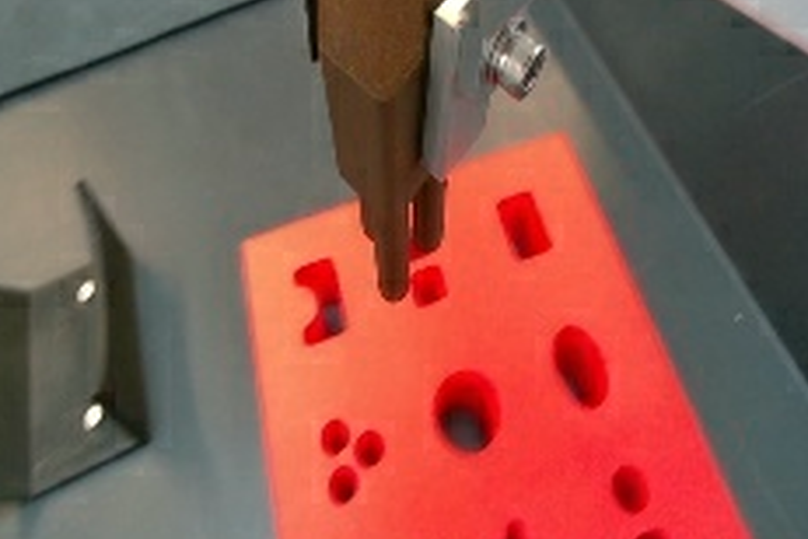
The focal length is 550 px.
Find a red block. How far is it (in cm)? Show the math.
Location: (522, 414)
Edge pixels: (274, 510), (675, 374)
Size in the image = sqrt((675 - 274)^2 + (510 - 374)^2) = 423 px
Actual size ≈ 22.8 cm
Distance = focal length * actual size / size in the image = 550 * 22.8 / 423 = 29.6 cm
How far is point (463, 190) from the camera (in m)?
0.36
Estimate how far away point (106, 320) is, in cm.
33.8
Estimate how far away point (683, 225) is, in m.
0.40
